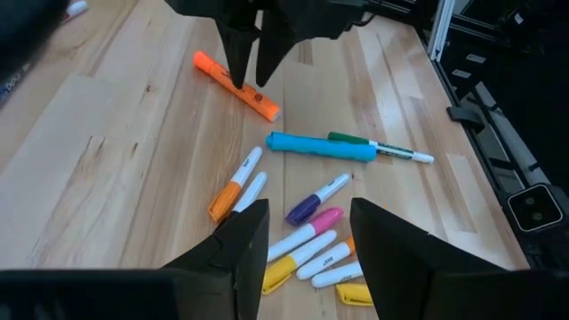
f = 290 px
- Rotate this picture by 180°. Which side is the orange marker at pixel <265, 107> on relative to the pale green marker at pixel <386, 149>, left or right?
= right
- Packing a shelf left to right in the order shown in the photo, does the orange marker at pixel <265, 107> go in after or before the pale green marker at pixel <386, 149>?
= before
